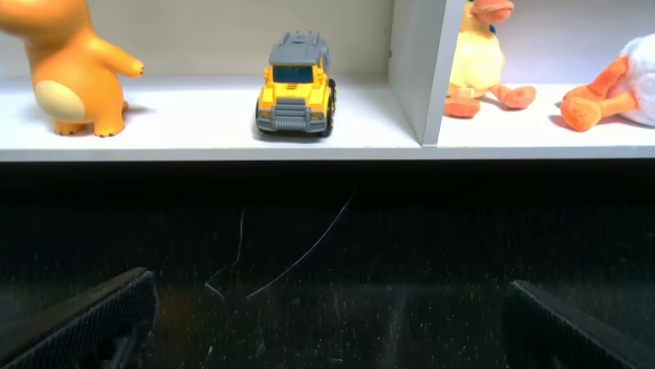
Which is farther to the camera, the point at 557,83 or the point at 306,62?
the point at 557,83

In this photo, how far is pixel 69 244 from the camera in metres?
0.33

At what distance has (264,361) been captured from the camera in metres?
0.24

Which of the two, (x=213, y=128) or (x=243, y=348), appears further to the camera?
(x=213, y=128)

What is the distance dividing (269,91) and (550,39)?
1.062ft

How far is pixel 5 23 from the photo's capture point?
0.761 feet

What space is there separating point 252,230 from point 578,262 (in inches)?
11.49

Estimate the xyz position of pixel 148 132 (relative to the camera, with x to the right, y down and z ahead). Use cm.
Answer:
(-16.0, -4.7, 31.5)

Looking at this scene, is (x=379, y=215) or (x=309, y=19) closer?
(x=379, y=215)

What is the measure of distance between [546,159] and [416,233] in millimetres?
234

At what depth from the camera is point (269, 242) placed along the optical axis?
33.3cm

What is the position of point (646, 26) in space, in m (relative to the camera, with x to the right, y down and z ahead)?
(0.336, -0.167, 0.397)

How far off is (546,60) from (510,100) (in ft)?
0.38

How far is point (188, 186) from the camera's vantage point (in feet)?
1.34

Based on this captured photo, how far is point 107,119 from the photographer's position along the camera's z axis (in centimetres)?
30.1

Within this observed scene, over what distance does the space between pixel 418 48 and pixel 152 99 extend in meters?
0.28

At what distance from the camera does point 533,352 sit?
0.09 m

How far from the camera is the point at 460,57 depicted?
0.34 m

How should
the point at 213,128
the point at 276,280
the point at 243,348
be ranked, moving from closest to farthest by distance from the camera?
the point at 243,348 < the point at 276,280 < the point at 213,128

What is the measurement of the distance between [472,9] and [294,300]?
0.30 meters

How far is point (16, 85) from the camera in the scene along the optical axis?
1.374 ft

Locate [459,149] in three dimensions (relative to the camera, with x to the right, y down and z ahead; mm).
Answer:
(106, -28, 296)

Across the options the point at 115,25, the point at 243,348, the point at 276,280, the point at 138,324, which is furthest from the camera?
the point at 115,25
